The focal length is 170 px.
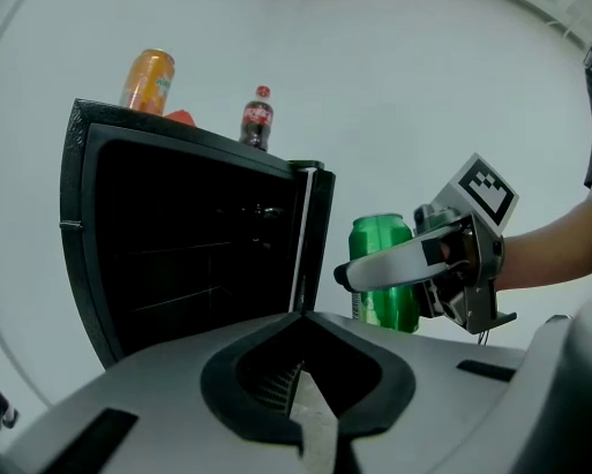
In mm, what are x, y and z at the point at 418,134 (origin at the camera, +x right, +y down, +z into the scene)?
(424, -352, 465)

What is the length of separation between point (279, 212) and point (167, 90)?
0.295 m

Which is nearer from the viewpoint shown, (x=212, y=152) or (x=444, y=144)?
(x=212, y=152)

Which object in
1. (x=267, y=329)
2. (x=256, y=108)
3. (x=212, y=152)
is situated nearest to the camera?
(x=267, y=329)

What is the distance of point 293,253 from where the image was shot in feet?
1.258

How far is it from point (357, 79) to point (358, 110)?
0.146 meters

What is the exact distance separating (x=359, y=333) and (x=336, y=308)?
2.140 feet

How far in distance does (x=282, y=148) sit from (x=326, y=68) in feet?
1.290

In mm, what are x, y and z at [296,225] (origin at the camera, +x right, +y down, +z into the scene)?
(0, -25, 372)

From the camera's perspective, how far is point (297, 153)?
2.046 feet

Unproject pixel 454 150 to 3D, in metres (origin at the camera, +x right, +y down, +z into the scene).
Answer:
(0.552, -0.294, 0.431)

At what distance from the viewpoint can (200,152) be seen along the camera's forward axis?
18.0 centimetres

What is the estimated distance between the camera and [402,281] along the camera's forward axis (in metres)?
0.112

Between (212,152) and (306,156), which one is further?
(306,156)

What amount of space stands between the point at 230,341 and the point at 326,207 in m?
0.321

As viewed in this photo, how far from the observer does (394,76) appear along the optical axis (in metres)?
0.447

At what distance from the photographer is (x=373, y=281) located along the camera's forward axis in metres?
0.120

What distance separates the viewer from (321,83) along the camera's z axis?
0.539 m

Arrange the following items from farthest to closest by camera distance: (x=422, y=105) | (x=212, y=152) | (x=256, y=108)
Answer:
(x=422, y=105) → (x=256, y=108) → (x=212, y=152)

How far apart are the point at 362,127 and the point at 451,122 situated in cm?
33.9

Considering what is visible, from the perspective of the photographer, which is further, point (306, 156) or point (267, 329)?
point (306, 156)

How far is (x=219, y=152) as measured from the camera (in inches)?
7.88

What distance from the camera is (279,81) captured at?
1.960ft
